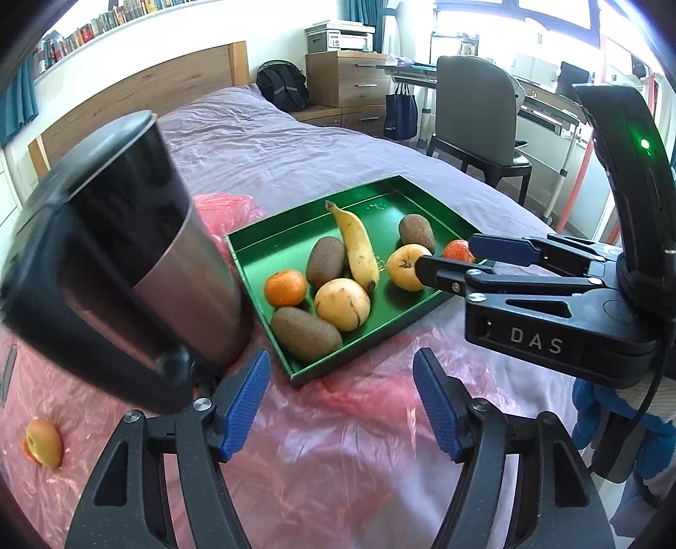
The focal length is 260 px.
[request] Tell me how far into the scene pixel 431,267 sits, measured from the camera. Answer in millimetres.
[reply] Roughly 144 mm.
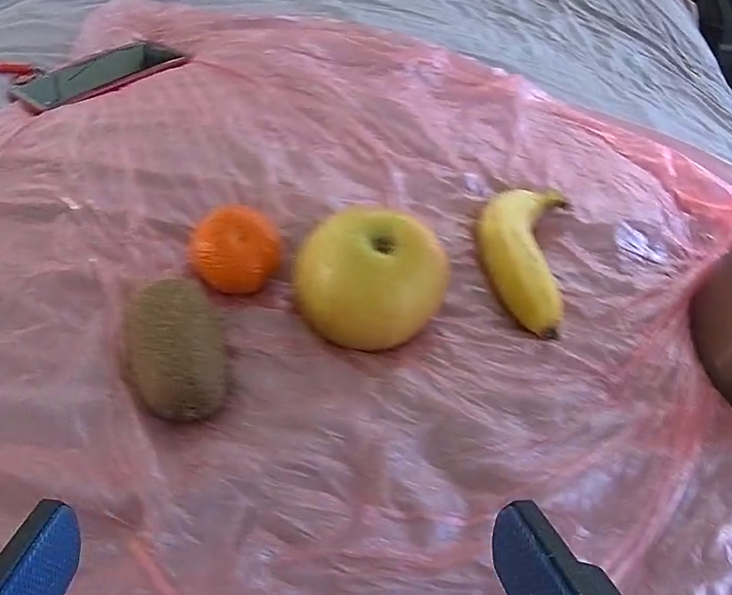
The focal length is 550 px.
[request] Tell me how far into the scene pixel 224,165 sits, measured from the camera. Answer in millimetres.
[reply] Roughly 319 mm.
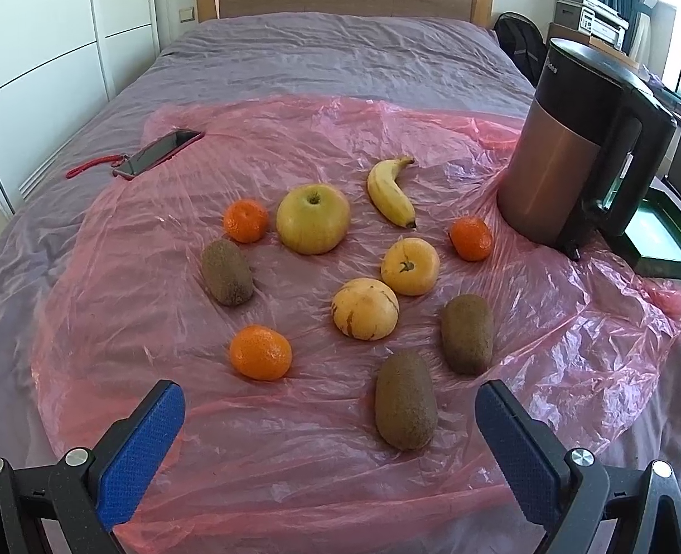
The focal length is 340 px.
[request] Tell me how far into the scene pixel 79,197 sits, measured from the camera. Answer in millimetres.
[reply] Roughly 388 mm.
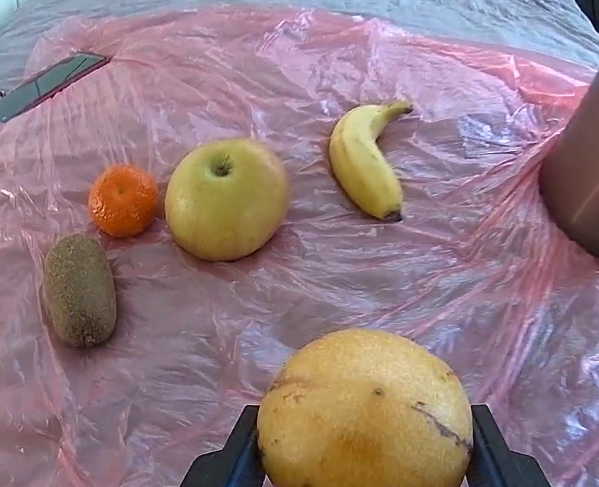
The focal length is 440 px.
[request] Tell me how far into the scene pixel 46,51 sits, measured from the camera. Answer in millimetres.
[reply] Roughly 466 mm.
